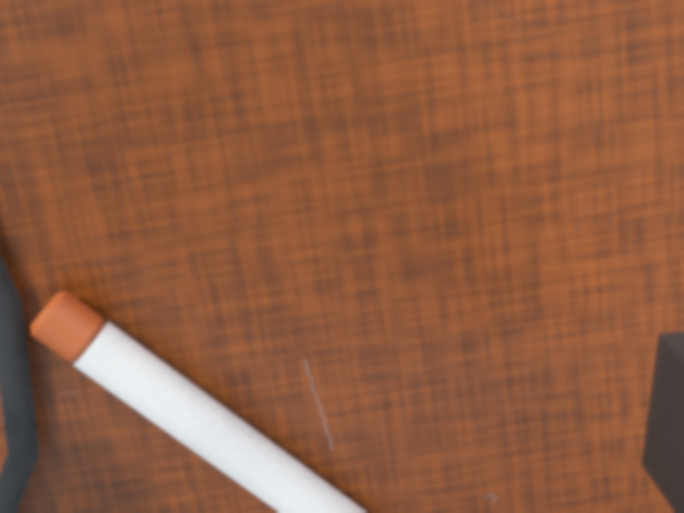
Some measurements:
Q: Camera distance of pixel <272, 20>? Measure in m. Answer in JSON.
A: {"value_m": 0.116}
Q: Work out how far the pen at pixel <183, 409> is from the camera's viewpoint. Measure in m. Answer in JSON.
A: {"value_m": 0.125}
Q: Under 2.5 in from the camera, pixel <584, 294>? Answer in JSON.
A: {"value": false}
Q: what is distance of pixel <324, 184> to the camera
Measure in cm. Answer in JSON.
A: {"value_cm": 12.4}
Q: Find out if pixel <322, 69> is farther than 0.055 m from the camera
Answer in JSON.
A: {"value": true}
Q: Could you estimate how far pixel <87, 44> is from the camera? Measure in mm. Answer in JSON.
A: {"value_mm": 115}
